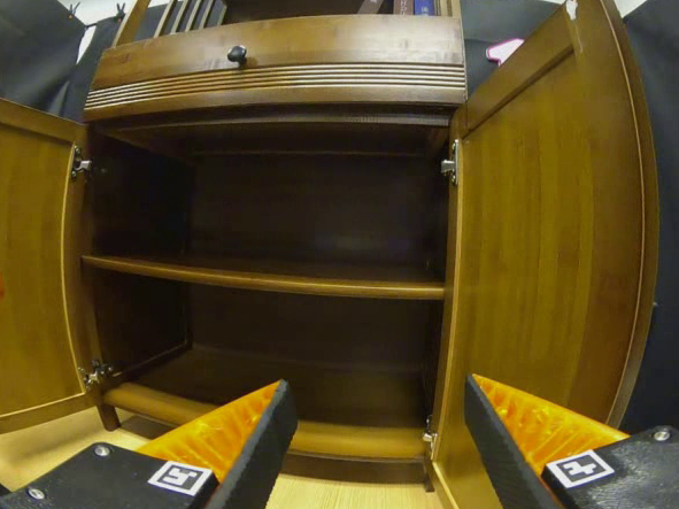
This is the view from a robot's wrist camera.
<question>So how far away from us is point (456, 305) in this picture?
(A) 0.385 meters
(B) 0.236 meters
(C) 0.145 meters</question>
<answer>A</answer>
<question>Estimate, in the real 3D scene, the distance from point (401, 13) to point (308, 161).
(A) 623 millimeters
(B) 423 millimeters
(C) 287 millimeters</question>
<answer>B</answer>
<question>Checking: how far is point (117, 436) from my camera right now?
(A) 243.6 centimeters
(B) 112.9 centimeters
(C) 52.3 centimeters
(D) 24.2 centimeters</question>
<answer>C</answer>
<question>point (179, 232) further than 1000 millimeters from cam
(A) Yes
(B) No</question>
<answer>B</answer>
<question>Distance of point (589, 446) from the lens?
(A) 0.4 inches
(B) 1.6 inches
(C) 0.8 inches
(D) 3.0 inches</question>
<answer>D</answer>
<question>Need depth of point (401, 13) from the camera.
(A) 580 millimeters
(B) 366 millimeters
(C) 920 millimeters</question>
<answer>A</answer>
